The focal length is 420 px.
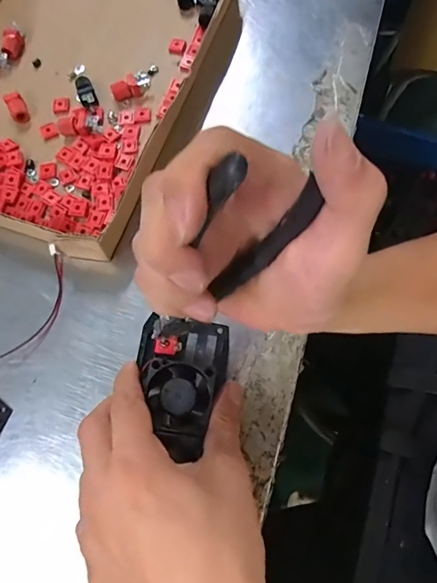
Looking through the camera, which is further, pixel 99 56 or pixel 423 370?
pixel 423 370

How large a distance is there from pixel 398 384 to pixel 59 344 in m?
0.376

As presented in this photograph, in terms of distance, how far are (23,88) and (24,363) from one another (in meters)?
0.243

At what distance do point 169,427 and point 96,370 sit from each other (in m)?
0.081

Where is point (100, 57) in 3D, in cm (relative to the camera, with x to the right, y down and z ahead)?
(-10.6, -21.0, 37.6)

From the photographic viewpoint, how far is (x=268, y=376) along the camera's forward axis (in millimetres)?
284

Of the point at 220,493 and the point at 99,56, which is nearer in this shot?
the point at 220,493

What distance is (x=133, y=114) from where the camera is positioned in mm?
350

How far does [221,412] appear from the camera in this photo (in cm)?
23.9

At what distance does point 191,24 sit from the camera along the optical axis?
0.382 m

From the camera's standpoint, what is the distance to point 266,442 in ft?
0.889

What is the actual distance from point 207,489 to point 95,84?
341 mm

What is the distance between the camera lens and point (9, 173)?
33.4cm

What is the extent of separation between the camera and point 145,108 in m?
0.352

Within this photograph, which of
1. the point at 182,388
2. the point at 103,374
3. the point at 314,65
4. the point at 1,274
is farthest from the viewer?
the point at 314,65

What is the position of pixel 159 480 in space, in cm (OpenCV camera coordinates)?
(-2.7, 8.6, 19.1)

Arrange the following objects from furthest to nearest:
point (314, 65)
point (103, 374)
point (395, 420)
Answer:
1. point (395, 420)
2. point (314, 65)
3. point (103, 374)

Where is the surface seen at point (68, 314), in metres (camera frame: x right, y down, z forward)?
(-0.110, 0.017, 0.305)

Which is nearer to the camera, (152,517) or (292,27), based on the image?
(152,517)

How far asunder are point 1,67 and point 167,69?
150 mm

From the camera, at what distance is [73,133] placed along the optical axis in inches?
13.56

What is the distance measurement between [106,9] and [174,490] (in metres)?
0.419

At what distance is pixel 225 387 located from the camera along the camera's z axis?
0.251 m
